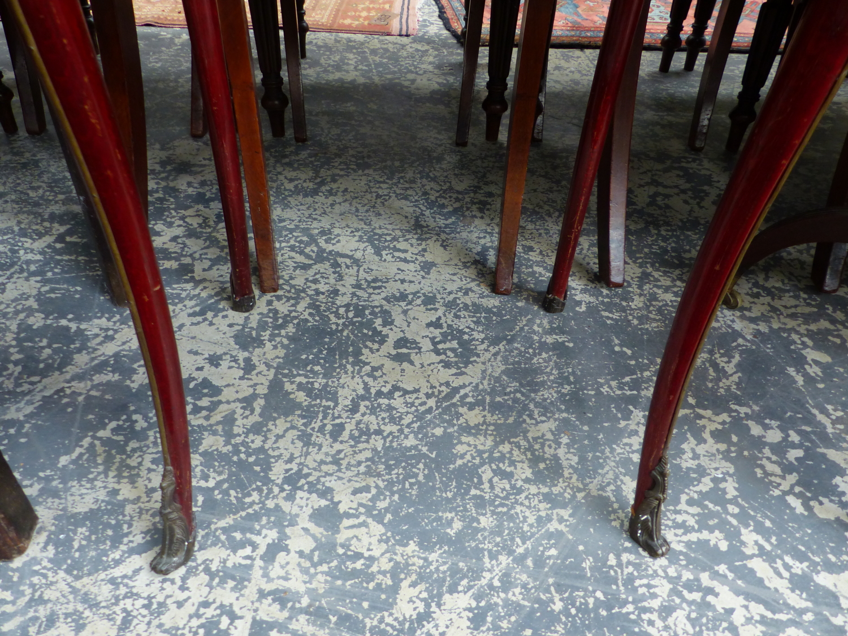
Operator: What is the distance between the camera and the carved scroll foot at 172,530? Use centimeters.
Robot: 78.2 centimeters
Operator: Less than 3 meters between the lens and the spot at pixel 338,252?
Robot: yes
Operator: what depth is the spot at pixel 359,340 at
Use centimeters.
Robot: 101.6 centimeters
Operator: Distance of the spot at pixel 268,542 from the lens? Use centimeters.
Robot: 81.1 centimeters
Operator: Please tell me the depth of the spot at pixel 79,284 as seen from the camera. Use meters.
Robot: 1.069 meters
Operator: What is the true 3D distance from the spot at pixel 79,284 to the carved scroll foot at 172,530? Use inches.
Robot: 16.1 inches
